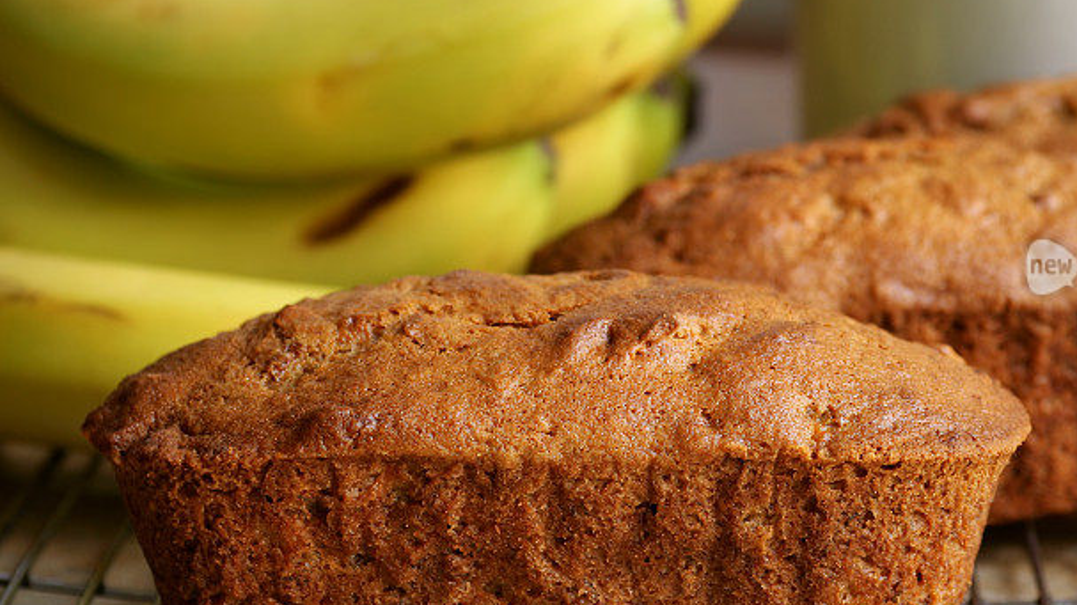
[request] Tell me the distance from the viewpoint to the banana bread loaf @ (554, 494). [centimetres] Answer in JSON.
[reply] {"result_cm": 33.2}
[request] Distance of the second banana bread loaf @ (982, 304) relative to the banana bread loaf @ (554, 494), in centimetres? Answer in JSON.
[reply] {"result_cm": 8.0}
